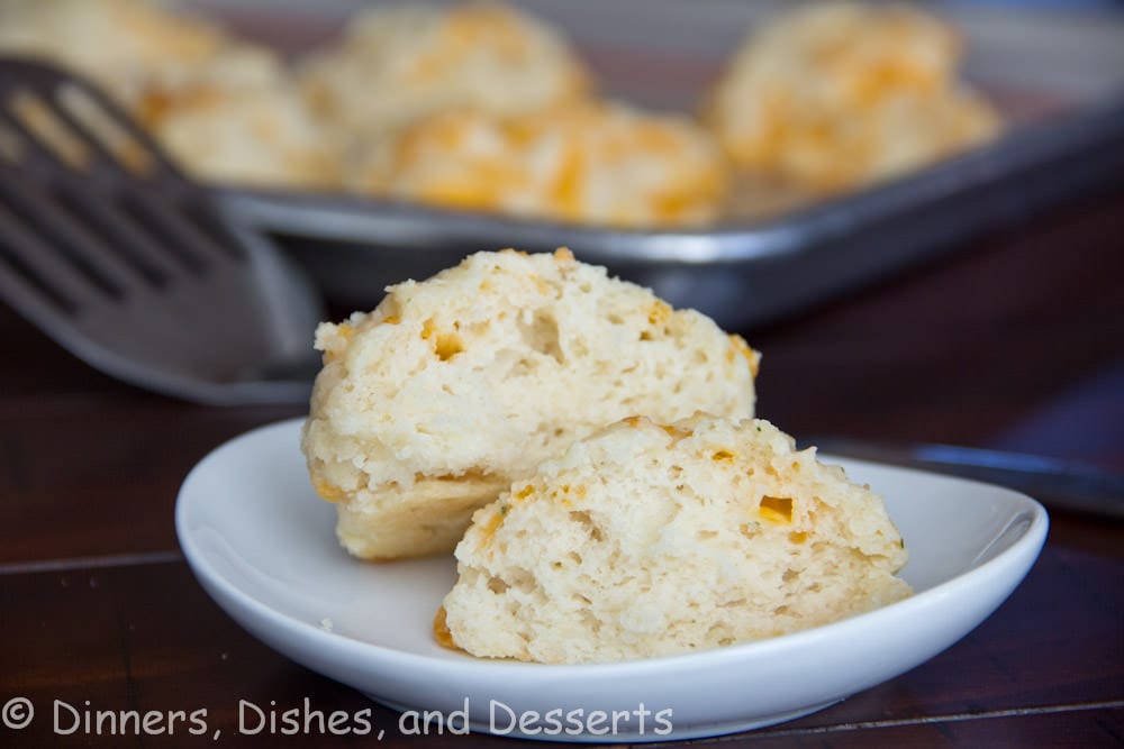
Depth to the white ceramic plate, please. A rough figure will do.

~0.37m

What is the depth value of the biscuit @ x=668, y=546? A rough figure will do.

~0.38m

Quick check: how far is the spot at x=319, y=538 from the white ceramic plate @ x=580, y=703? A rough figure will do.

~0.08m

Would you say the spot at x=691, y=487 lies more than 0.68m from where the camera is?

nope

